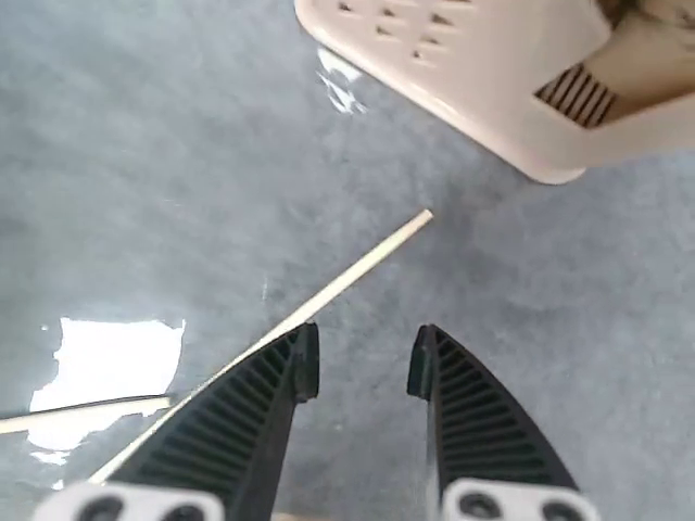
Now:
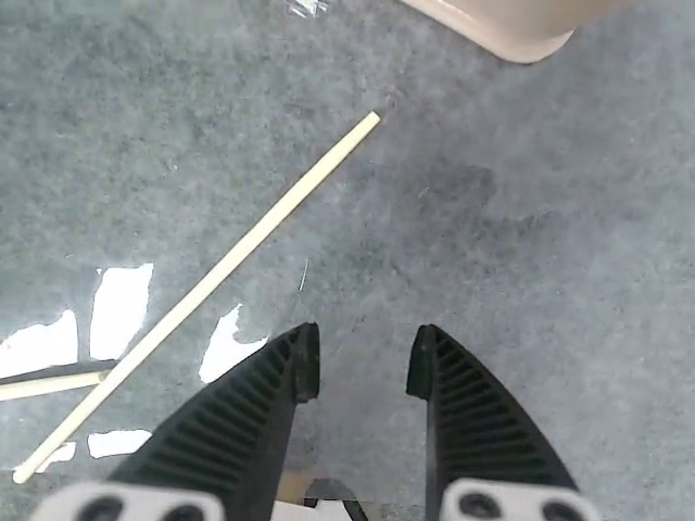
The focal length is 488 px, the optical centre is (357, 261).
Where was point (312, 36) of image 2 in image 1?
[383, 147]
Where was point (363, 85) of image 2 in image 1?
[420, 188]
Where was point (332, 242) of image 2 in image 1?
[382, 312]
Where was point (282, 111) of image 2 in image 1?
[354, 203]
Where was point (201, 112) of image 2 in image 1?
[289, 197]
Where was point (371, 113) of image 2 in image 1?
[426, 210]
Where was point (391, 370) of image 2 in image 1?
[421, 430]
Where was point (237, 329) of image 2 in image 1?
hidden
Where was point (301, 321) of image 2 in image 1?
[348, 378]
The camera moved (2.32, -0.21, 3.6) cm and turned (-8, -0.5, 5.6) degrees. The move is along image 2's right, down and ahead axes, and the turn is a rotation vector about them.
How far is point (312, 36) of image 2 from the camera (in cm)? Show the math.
Match in image 1: (383, 147)
Lens distortion: small
Without the rotation = (383, 147) rotated by (8, 0.5, -5.6) degrees = (373, 70)
Parallax in x = 373 - 312 = 61 px
Pixels from centre = 373 - 357 = 16 px
Depth = (focal length * move right - pixels from centre * move ahead) / parallax = (488 * 2.32 - 16 * 3.6) / 61 = (1132.16 - 57.6) / 61 = 1074.56 / 61 = 17.6 cm
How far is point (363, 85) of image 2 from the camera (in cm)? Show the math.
Match in image 1: (420, 188)
Lens distortion: small
Without the rotation = (420, 188) rotated by (8, 0.5, -5.6) degrees = (415, 110)
Parallax in x = 415 - 363 = 52 px
Pixels from centre = 415 - 357 = 58 px
Depth = (focal length * move right - pixels from centre * move ahead) / parallax = (488 * 2.32 - 58 * 3.6) / 52 = (1132.16 - 208.8) / 52 = 923.36 / 52 = 17.8 cm
